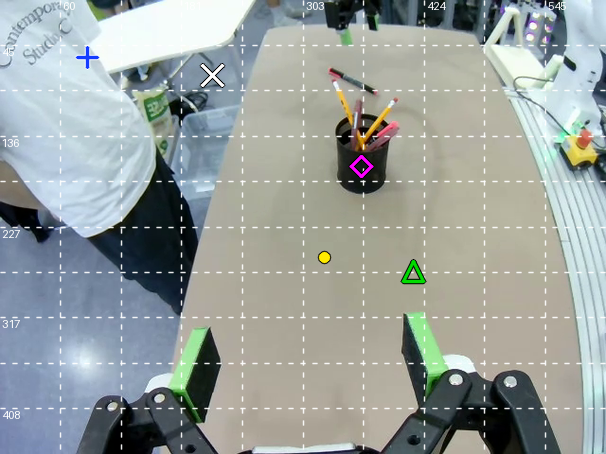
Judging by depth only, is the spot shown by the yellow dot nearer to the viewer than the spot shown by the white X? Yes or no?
yes
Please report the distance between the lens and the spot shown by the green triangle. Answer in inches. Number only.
18.8
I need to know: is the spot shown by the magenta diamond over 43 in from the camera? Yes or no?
no
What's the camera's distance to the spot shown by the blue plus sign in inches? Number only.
20.8
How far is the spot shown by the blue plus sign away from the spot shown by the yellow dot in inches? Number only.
24.1
